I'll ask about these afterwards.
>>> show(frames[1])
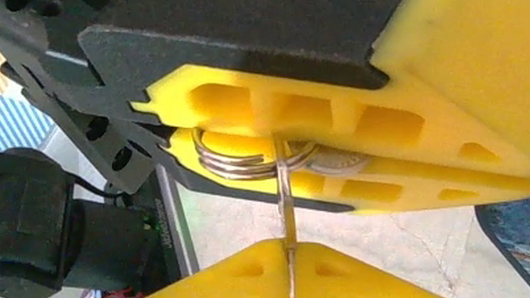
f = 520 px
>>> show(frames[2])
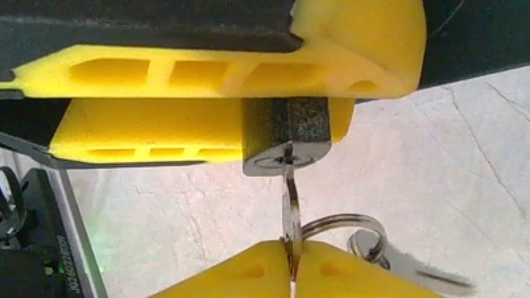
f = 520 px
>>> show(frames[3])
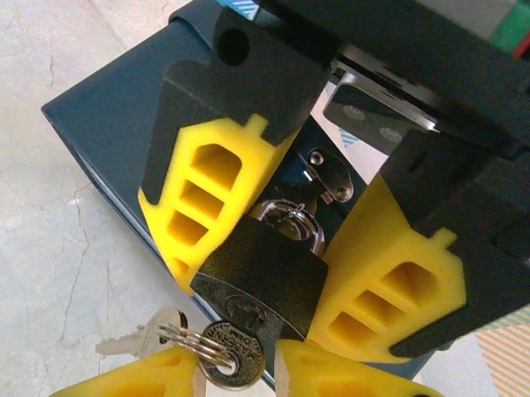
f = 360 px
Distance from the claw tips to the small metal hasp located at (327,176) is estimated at 6 cm.
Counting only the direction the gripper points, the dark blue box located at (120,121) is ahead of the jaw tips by 6 cm.
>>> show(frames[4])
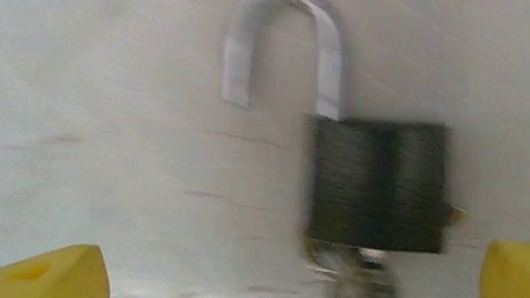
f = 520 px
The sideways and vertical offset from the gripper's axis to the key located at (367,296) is 2 cm to the right and 3 cm down.
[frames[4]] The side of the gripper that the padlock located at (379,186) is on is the right.
